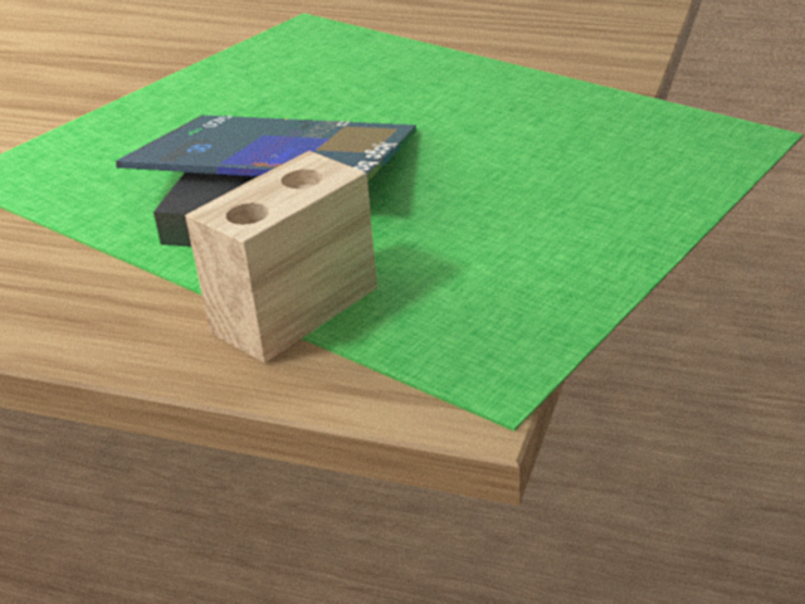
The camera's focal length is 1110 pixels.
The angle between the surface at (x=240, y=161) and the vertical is 78°.
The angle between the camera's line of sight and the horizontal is 35°.
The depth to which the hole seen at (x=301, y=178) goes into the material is 0.9 cm.
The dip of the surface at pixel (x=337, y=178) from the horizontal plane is 0°.
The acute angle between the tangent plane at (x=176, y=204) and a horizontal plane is 0°.
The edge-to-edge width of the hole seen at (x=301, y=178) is 2.1 cm.
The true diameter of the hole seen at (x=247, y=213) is 2.1 cm.
